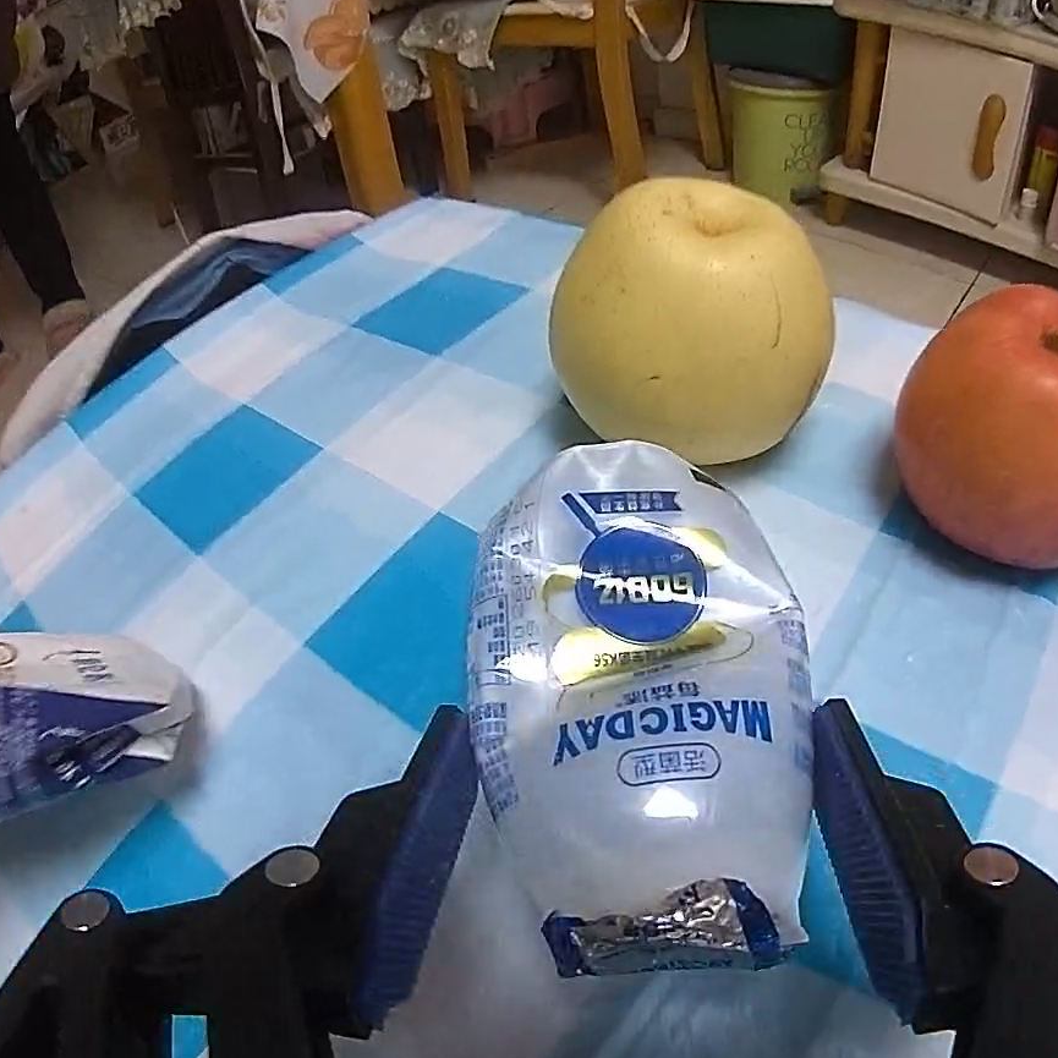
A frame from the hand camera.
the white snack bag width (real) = 5.5 cm
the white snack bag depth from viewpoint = 11.1 cm
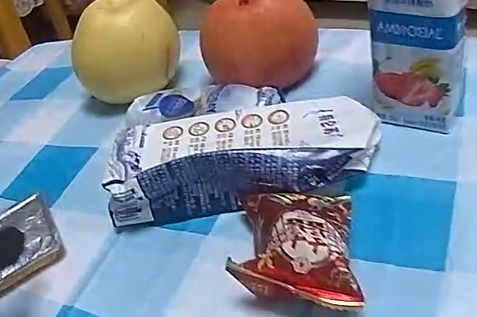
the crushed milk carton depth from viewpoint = 22.6 cm
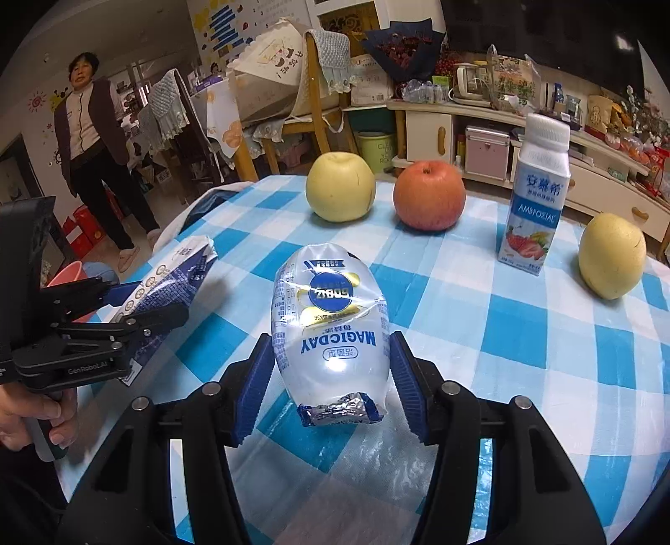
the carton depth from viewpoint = 16.0 cm
